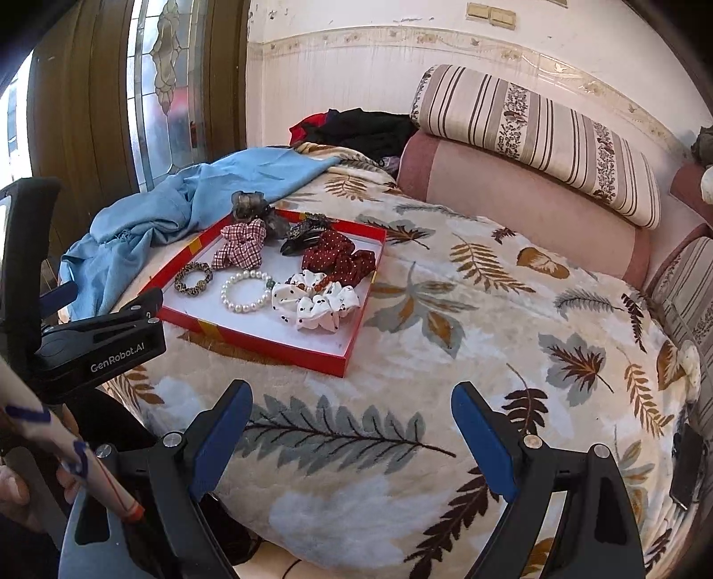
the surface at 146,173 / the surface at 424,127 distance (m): 1.018
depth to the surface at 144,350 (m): 0.119
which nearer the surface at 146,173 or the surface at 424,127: surface at 424,127
